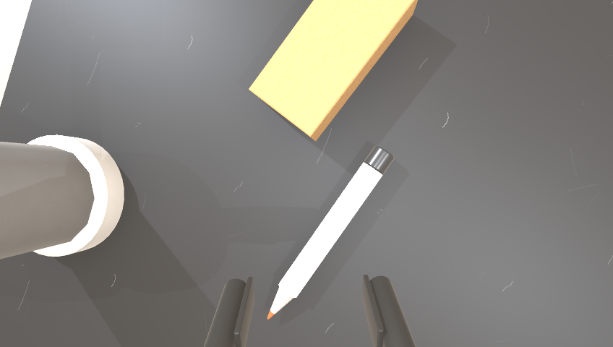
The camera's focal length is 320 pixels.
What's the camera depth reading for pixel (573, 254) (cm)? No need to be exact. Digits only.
20
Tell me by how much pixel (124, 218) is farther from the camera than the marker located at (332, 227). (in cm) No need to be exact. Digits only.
4
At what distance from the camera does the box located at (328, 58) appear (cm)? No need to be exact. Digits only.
20
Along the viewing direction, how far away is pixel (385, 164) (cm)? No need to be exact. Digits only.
21
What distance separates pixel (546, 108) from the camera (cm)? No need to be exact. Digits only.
20
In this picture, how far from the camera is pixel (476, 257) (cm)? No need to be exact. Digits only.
21
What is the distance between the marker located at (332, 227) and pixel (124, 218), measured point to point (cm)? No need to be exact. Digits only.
16
